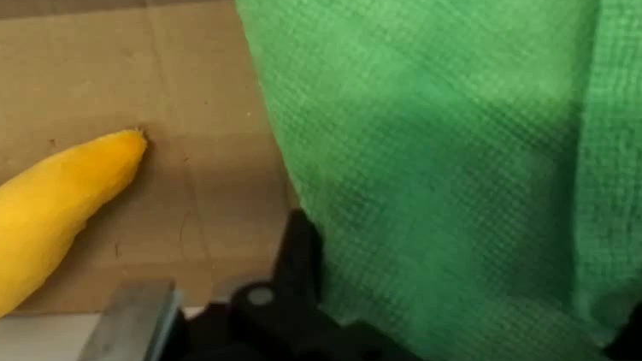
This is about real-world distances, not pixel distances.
range the spot at (603, 300) to the spot at (440, 213):
4.4 cm
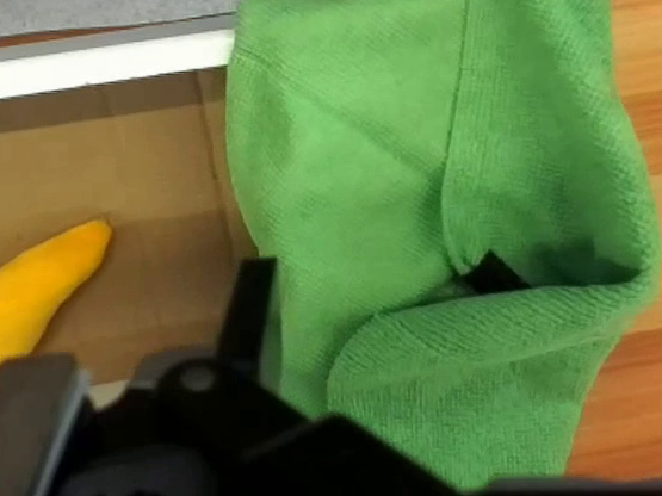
range the spot at (378, 359) to the spot at (441, 438):
3.8 cm
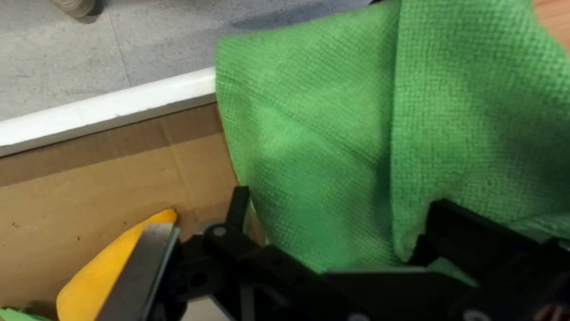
range the spot at (298, 174) to the spot at (130, 195):
15.9 cm
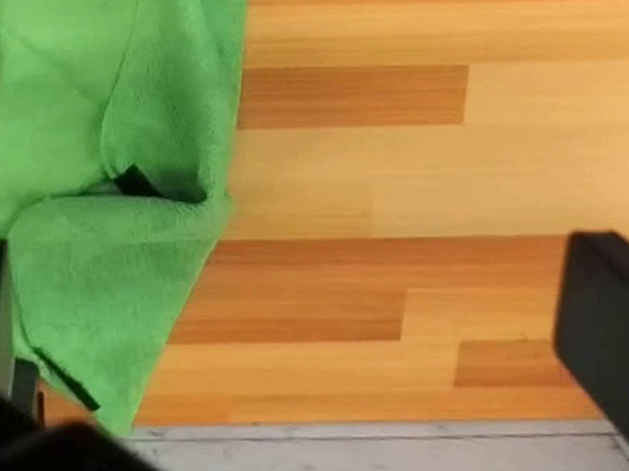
range the spot at (458, 39) to the spot at (290, 336):
17.1 cm
